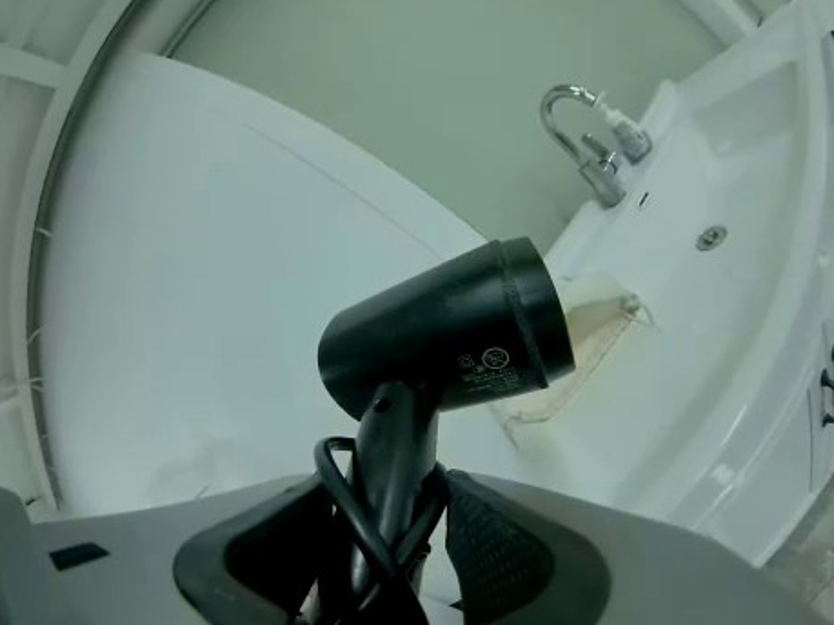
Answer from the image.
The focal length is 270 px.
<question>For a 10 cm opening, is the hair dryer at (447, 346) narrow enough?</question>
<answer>Yep</answer>
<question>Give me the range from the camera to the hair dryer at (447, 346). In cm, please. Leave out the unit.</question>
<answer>10.9</answer>
